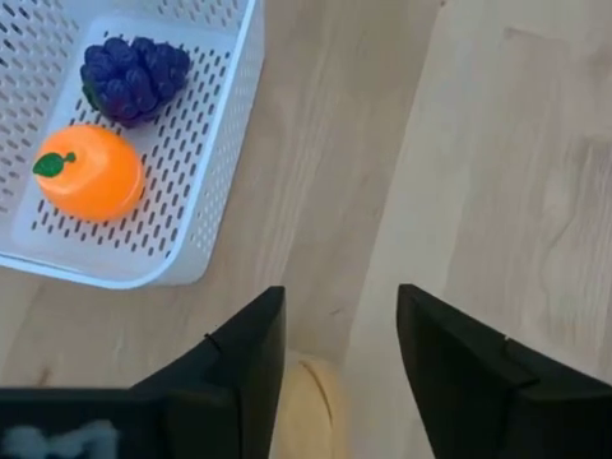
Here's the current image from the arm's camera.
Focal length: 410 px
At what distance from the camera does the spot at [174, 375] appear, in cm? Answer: Estimated at 6.0 centimeters.
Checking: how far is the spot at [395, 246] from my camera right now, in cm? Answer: The camera is 25.1 centimeters from the spot at [395, 246].
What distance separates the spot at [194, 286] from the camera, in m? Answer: Its depth is about 0.247 meters.
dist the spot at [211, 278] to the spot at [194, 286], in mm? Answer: I'd say 11 millimeters.
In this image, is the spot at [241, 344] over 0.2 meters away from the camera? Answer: No
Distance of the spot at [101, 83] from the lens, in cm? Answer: Roughly 22.6 centimeters from the viewpoint.
